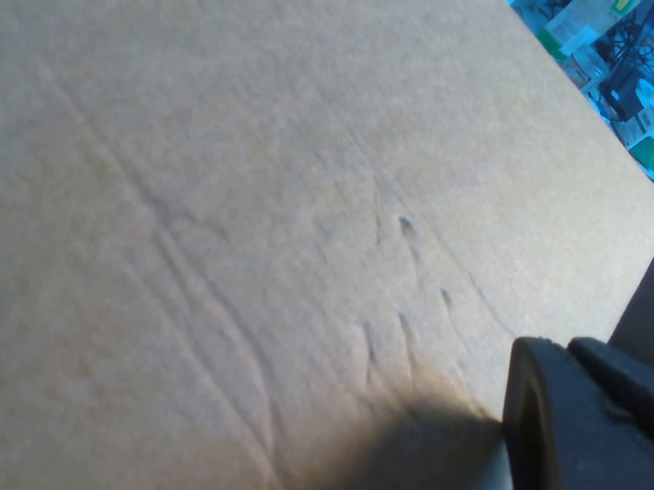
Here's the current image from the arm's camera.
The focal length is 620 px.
further back: point 417,355 or point 516,34 ... point 516,34
point 628,21 depth (from camera) ... 1048 mm
farther from viewpoint point 415,196 vs point 511,98 ... point 511,98
point 475,236 distance from point 516,34 ... 132 mm
point 296,129 z-depth ... 155 mm
point 475,236 distance to camera ... 181 mm
